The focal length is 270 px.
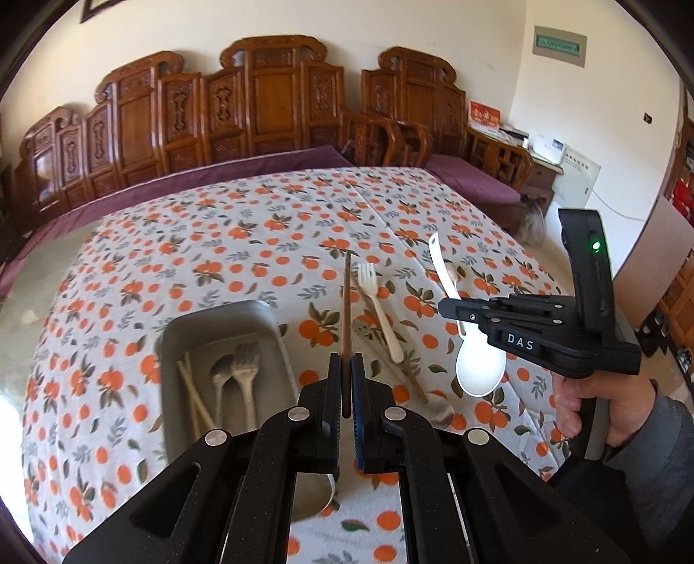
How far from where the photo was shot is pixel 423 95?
1.158 m

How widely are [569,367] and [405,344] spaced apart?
198mm

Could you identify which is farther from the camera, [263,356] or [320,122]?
[320,122]

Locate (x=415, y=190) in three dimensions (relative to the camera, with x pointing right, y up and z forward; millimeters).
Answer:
(177, 269, 631)

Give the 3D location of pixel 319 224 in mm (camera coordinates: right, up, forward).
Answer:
(-50, 126, 467)

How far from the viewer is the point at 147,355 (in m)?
0.252

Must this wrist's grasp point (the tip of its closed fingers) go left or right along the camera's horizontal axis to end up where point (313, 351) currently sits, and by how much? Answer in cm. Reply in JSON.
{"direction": "left", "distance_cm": 3.6}

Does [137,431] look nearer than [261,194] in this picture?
Yes

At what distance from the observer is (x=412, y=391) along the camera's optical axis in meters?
0.259

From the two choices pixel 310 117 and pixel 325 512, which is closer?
pixel 325 512

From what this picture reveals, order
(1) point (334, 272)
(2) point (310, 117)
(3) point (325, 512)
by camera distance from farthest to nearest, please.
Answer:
(2) point (310, 117)
(1) point (334, 272)
(3) point (325, 512)

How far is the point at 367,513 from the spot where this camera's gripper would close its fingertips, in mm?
158

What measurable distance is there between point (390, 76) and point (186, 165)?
3.760ft

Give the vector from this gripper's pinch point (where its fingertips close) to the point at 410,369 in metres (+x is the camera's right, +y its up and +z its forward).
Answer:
(0.069, -0.045, 0.145)

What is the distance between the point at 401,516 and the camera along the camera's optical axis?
6.66 inches

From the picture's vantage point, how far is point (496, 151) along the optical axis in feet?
3.760

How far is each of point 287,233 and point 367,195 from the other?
231mm

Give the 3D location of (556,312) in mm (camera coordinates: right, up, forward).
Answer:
(161, -13, 158)

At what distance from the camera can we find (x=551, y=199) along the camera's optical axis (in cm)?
135.0

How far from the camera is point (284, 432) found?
6.6 centimetres

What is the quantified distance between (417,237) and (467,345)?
289 millimetres

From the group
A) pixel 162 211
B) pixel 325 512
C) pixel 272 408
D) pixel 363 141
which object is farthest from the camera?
pixel 363 141

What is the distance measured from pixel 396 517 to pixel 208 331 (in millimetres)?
264

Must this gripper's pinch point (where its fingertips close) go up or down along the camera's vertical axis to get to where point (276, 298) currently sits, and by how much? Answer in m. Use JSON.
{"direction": "up", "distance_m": 0.030}

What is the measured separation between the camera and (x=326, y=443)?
6.6 cm

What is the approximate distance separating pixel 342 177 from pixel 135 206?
0.571 meters

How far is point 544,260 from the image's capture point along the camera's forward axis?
1.388 m
